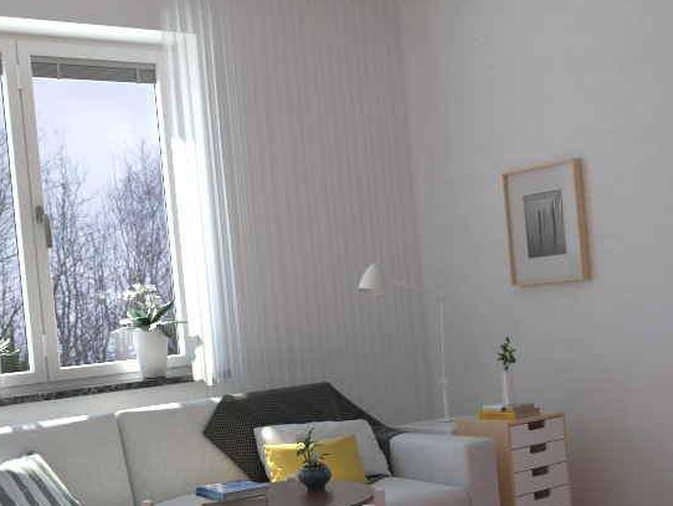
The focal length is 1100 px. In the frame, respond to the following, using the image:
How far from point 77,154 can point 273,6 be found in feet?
3.75

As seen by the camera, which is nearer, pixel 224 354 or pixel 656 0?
pixel 656 0

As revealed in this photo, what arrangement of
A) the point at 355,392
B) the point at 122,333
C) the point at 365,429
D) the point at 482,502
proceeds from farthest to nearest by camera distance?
the point at 355,392 > the point at 122,333 > the point at 365,429 > the point at 482,502

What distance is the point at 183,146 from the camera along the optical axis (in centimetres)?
484

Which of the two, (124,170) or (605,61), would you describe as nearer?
(605,61)

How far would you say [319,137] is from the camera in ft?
17.3

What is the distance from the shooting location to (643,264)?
15.0 ft

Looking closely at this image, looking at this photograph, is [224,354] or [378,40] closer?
[224,354]

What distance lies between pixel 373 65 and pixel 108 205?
150cm

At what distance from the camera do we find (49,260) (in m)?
4.72

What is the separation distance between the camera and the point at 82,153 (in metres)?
4.91

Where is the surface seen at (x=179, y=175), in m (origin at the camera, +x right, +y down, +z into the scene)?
(-0.68, -0.33, 4.83)

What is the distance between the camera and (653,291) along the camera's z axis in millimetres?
4535

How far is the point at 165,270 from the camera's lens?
5095 mm

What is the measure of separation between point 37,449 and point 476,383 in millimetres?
2260

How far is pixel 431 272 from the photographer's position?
562cm

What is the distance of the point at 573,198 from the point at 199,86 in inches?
67.3

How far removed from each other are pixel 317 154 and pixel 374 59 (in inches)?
24.2

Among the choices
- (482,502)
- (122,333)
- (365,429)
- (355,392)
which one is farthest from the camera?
(355,392)

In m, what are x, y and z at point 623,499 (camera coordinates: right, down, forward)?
(1.24, 1.06, 4.69)

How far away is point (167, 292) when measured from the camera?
5085mm

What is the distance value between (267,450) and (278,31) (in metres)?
2.01

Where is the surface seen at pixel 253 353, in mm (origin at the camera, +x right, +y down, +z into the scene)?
(-373, 455, 4957)
